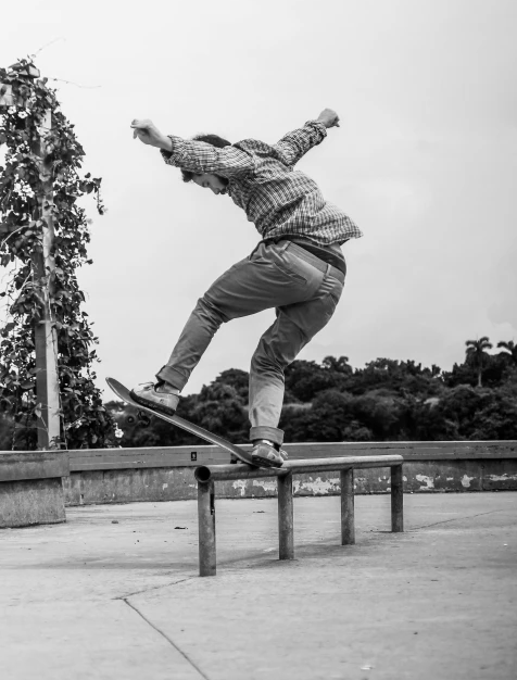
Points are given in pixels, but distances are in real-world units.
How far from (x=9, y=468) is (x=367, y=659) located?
4.89 m

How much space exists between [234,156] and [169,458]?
655 cm

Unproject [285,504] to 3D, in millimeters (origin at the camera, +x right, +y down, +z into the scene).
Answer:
(116, 717, 4712)

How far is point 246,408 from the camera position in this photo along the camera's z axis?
60.3 m

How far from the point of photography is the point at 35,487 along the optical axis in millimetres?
7316

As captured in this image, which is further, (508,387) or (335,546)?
(508,387)

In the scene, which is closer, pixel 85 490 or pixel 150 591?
pixel 150 591

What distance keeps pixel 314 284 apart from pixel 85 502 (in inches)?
237

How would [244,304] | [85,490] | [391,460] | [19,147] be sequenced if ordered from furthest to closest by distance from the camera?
1. [85,490]
2. [19,147]
3. [391,460]
4. [244,304]

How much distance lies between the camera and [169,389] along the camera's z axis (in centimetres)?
446

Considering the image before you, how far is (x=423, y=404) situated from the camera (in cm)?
7218

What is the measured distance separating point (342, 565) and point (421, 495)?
645 cm

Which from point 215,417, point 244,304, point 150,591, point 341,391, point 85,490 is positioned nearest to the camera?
point 150,591

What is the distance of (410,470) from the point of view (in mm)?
11515

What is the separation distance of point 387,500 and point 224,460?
72.0 inches

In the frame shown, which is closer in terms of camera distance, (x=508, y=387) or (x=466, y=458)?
(x=466, y=458)

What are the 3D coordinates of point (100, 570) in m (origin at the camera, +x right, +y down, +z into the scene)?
(-0.64, 0.93, 4.34)

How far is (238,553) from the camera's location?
16.5 ft

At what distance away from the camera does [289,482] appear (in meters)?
4.75

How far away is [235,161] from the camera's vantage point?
14.6 ft

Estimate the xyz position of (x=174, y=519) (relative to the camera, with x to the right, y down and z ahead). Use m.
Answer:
(-0.60, 1.28, 7.69)

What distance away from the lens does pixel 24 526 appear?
715 centimetres

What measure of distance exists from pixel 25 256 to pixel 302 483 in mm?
4350
